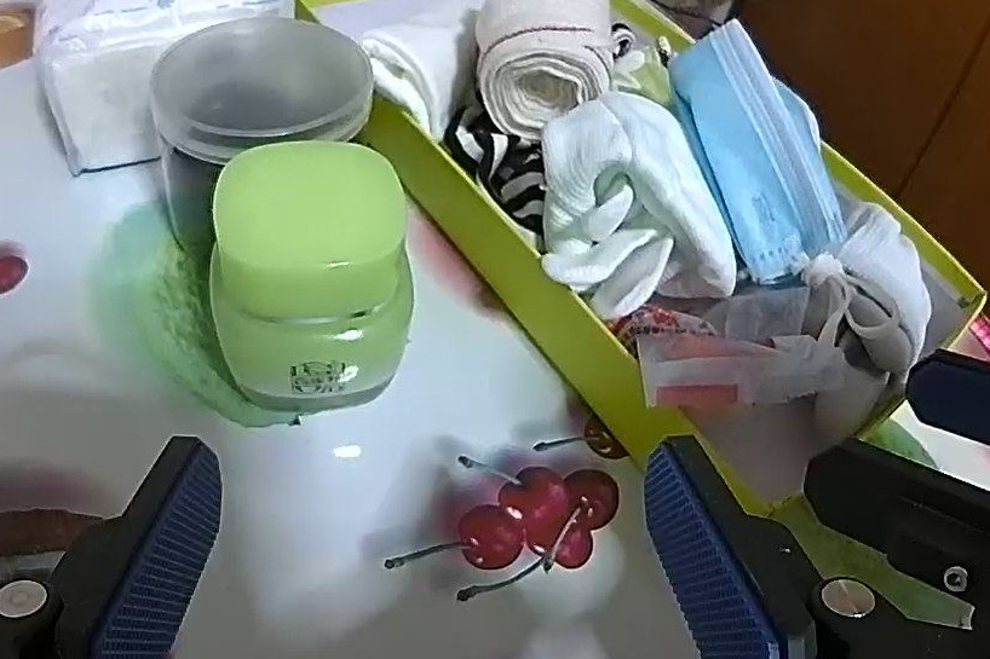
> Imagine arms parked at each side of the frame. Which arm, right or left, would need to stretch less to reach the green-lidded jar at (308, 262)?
left
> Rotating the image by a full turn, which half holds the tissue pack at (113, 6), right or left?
left
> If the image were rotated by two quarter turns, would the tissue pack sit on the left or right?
right
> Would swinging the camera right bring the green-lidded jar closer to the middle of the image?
no
